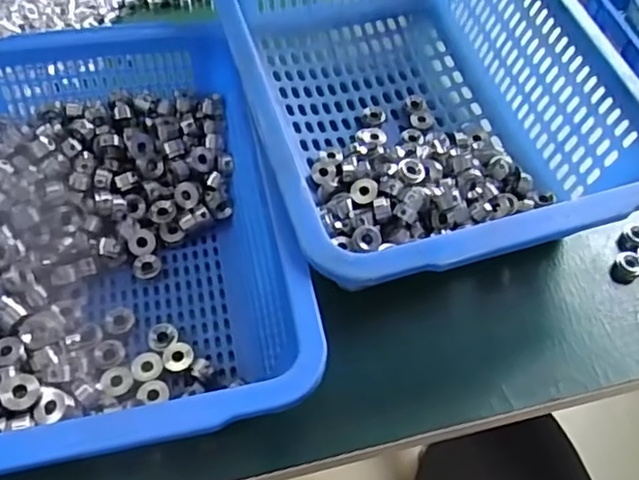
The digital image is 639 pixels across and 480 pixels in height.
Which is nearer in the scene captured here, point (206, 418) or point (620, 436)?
point (206, 418)

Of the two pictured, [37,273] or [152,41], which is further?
[152,41]

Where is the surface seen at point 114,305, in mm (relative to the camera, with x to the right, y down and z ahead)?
(-141, 44, 440)

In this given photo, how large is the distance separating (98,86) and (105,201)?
0.102m

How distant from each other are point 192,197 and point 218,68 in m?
0.107

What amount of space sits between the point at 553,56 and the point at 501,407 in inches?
10.83

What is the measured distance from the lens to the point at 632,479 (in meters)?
1.157

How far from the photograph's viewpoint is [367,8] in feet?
1.977

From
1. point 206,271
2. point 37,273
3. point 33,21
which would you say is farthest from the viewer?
point 33,21

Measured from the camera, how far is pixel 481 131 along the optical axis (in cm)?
54.8

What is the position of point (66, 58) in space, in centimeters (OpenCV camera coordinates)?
(-19.0, -13.7, 47.5)

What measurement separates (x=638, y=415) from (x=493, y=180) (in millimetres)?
930

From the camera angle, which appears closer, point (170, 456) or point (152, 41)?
point (170, 456)

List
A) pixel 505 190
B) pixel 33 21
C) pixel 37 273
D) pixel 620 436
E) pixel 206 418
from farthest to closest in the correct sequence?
pixel 620 436, pixel 33 21, pixel 505 190, pixel 37 273, pixel 206 418

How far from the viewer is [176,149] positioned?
47.5 centimetres

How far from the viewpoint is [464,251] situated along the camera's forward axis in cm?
36.1

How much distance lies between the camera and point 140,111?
1.582 feet

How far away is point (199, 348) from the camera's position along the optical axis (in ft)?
1.406

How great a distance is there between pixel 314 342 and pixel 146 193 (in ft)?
0.675

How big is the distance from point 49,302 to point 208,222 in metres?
0.120

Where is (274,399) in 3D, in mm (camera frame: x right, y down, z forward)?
(-22, 78, 317)

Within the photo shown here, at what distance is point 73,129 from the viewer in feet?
1.520

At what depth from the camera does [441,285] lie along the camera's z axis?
0.490 m
